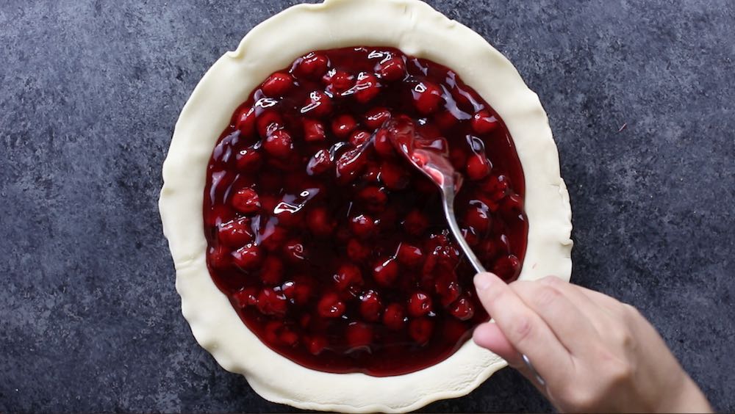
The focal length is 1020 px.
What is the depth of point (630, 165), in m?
0.742
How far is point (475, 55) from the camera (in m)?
0.657
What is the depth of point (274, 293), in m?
0.644
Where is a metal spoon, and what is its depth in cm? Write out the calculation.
Pixel: (445, 183)
Endpoints: (400, 117), (544, 386)
Apparent span = √((544 - 400)² + (386 - 117)²) = 305 px
Real span ≈ 18.5 cm
Distance = focal length · real span / apparent span = 1020 · 18.5 / 305 = 61.9 cm
